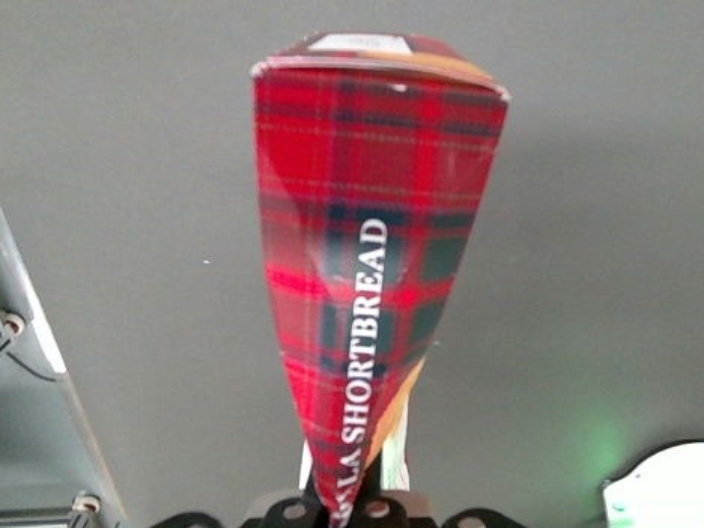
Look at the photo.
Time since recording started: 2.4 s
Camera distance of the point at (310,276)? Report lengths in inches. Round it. ~4 inches
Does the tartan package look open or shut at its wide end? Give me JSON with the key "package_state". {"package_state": "shut"}
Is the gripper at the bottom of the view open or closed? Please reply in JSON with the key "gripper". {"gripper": "closed"}
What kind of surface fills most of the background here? The background is mostly a plain, smooth grey surface.
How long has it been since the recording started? 2.4 seconds
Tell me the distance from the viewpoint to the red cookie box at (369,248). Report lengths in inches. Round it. ~4 inches
